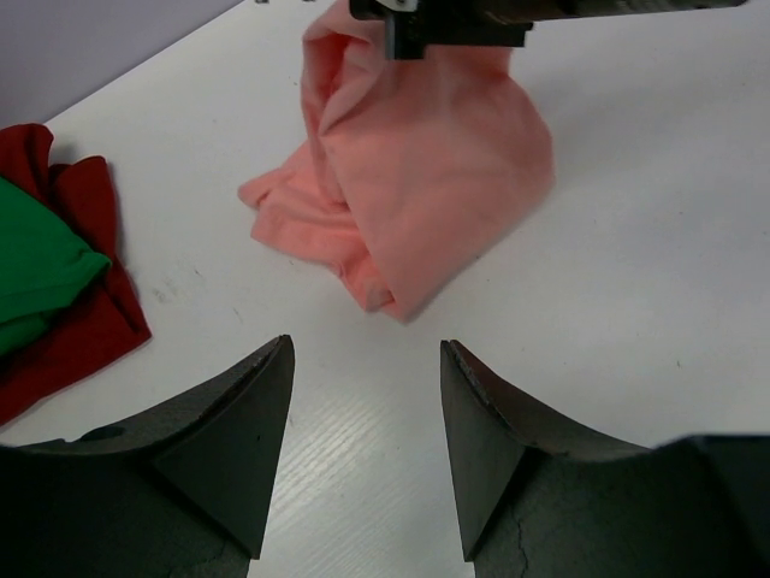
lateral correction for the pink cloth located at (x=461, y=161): 6 centimetres right
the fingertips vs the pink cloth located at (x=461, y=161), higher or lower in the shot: lower
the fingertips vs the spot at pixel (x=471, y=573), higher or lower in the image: higher
